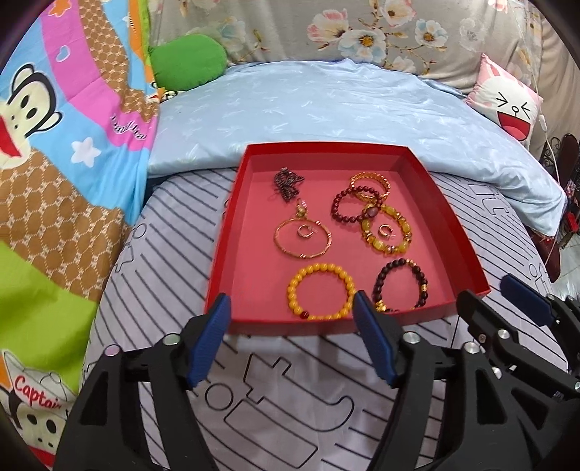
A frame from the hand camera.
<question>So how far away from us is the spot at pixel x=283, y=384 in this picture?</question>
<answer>Approximately 15.0 centimetres</answer>
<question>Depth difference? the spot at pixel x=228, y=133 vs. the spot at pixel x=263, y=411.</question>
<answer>Approximately 20.1 centimetres</answer>
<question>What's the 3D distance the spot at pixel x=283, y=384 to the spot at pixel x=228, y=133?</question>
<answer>Approximately 35.9 centimetres</answer>
